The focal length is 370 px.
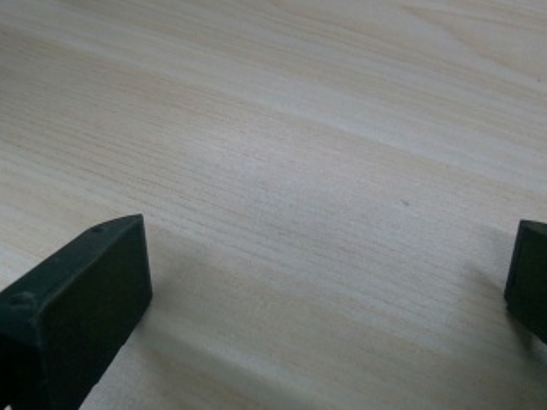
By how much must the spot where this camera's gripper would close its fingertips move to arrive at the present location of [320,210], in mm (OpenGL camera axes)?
(3, 4, -24)

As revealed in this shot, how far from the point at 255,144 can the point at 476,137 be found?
9.2 cm

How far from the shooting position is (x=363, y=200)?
13.8 centimetres

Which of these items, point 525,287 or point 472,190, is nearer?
point 525,287

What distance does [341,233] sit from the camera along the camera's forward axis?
0.431ft

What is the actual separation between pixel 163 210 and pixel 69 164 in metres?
0.047

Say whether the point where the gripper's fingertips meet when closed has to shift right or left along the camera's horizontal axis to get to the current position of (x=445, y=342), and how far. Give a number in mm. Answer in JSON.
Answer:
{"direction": "right", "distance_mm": 39}

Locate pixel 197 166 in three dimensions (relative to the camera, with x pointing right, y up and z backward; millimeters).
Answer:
(-30, 15, -147)

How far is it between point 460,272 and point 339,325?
46 millimetres

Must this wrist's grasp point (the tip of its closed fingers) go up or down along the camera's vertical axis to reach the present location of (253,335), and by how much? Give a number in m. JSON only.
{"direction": "down", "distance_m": 0.034}

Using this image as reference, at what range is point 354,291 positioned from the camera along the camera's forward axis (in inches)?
4.77

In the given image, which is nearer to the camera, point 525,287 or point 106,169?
point 525,287

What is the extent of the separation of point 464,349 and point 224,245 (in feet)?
0.274

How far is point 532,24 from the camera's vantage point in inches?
7.19

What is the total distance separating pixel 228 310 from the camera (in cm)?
12.0

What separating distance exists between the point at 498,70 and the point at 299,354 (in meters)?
0.156

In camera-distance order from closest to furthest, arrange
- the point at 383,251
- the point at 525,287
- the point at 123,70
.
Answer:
the point at 525,287 → the point at 383,251 → the point at 123,70

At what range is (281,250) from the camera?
0.129 metres

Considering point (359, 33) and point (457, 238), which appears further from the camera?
point (359, 33)

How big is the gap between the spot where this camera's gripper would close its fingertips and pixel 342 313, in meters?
0.030

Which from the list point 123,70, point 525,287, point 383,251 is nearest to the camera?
point 525,287

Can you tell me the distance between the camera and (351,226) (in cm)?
13.2

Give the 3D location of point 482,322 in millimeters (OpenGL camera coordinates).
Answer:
(62, -35, -107)

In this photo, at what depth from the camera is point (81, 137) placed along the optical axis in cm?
15.7

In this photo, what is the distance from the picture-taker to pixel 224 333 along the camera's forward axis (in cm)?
11.6

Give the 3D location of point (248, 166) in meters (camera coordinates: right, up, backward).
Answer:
(-0.009, 0.015, -0.147)

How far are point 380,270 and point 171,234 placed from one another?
0.237 ft
